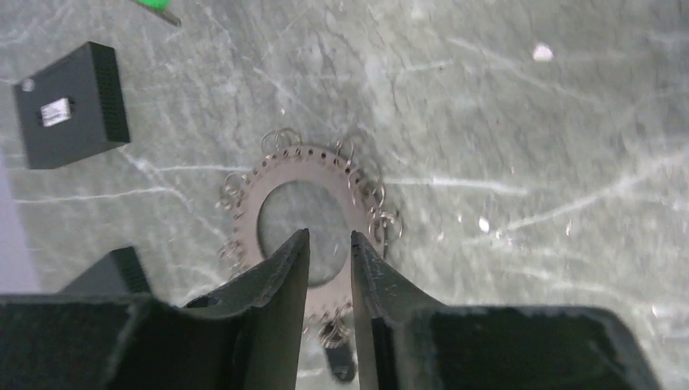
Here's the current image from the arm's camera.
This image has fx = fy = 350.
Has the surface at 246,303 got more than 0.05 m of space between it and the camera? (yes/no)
Yes.

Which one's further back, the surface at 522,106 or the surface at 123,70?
The surface at 123,70.

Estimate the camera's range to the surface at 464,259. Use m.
Roughly 0.231 m.

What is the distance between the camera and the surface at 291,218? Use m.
Roughly 0.287 m.

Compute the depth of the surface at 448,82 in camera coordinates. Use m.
Roughly 0.225 m.

